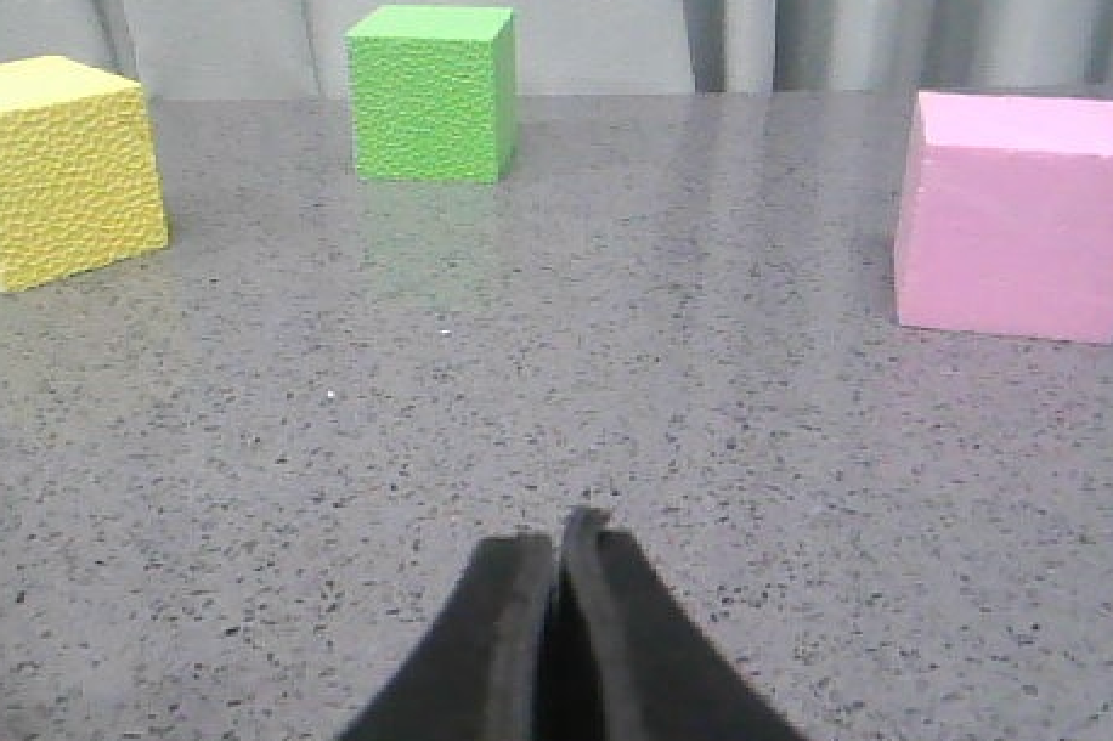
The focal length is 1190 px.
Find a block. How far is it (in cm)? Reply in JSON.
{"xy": [30, 151], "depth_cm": 38.4}
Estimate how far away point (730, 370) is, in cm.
34.5
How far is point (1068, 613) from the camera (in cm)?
24.9
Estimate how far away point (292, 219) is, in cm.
45.7
